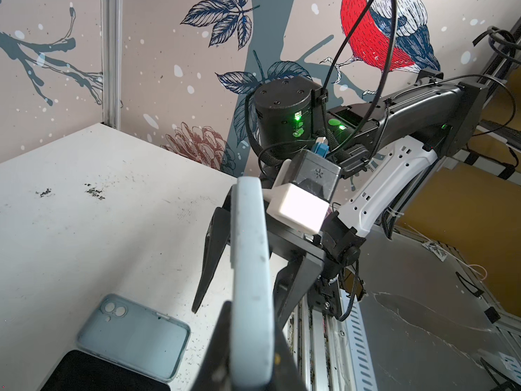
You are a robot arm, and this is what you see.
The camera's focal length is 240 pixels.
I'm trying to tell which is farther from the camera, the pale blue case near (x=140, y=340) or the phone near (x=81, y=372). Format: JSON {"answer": "pale blue case"}
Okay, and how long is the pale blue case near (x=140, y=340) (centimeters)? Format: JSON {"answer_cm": 15.0}
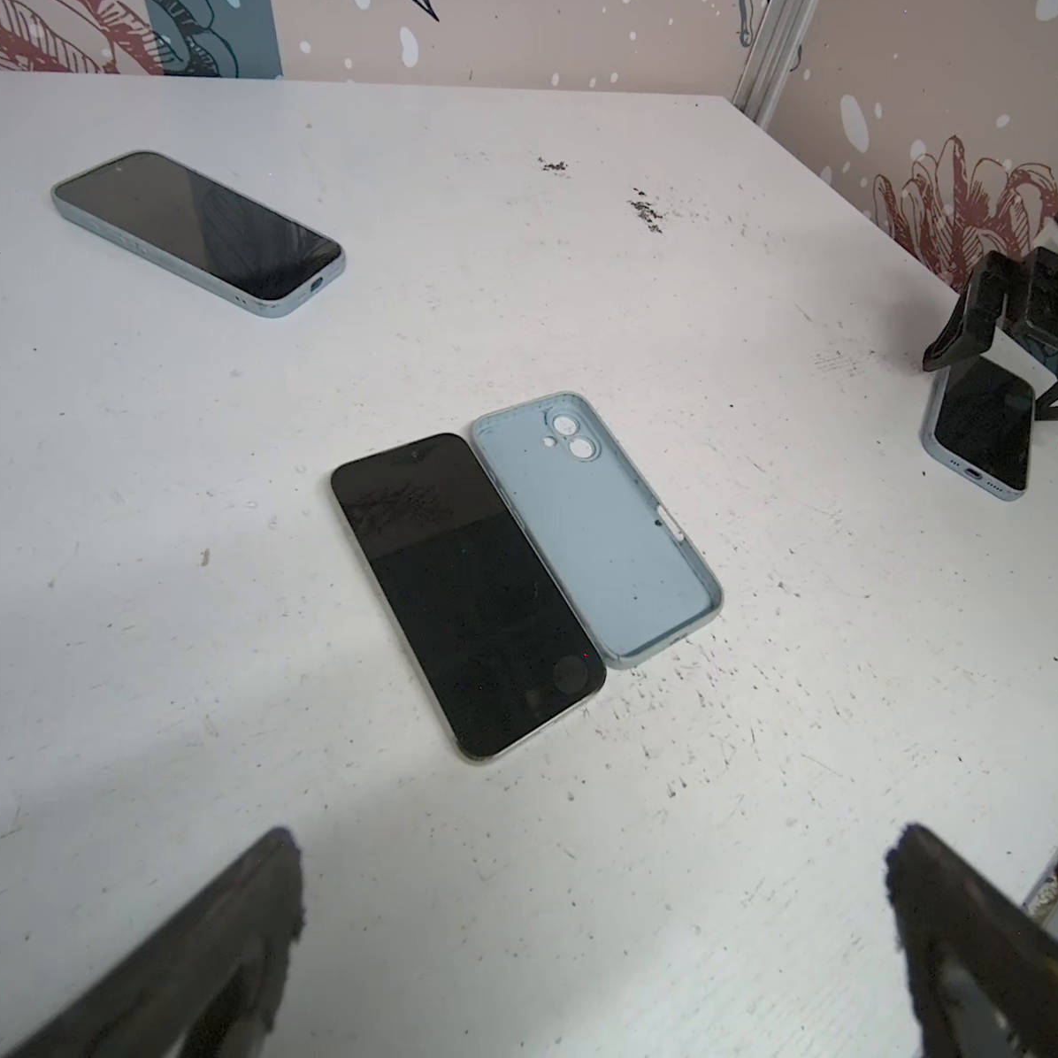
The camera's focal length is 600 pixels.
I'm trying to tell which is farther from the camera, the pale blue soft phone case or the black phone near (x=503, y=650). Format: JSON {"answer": "pale blue soft phone case"}
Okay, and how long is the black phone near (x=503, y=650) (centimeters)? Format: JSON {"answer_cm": 14.5}
